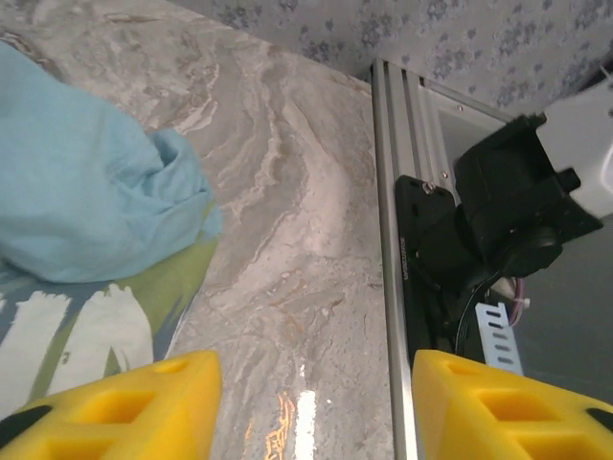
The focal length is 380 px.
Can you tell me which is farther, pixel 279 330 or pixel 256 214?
pixel 256 214

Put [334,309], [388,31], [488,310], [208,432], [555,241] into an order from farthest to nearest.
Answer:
[388,31] > [488,310] > [334,309] > [555,241] > [208,432]

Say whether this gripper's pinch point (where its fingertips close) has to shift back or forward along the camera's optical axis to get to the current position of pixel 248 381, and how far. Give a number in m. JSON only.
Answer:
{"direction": "forward", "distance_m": 0.146}

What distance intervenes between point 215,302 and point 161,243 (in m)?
0.055

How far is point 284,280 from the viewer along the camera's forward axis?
286mm

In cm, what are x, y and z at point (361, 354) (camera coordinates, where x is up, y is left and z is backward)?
(-9.2, -3.8, -27.9)

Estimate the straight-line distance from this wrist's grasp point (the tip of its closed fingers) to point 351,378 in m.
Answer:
0.190

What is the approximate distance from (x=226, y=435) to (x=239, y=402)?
19 mm

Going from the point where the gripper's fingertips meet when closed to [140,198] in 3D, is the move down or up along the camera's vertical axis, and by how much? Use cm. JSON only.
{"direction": "up", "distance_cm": 5.3}

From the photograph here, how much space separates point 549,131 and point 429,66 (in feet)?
1.107

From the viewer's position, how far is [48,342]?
20.3 cm

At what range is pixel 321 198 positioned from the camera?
1.125 feet

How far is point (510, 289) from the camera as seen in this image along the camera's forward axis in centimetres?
37.6

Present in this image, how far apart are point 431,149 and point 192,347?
0.351 meters

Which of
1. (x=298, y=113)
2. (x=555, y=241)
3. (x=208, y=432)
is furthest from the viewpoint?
(x=298, y=113)

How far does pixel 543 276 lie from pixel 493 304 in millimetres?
95

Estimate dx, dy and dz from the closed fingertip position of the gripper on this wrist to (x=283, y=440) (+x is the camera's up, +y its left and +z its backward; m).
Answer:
(-0.094, 0.019, -0.137)

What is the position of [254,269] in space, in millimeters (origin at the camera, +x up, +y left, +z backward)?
(-29, 42, -281)

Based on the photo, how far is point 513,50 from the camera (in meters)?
0.494

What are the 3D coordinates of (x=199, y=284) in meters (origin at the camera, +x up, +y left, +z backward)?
(-0.037, 0.076, -0.257)

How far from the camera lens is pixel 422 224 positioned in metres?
0.363

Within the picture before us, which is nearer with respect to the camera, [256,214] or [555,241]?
[555,241]

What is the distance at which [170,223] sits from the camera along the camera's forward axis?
0.765 feet

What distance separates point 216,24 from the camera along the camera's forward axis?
0.414 metres

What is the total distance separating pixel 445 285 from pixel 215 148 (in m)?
0.229

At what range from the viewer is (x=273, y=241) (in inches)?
11.79
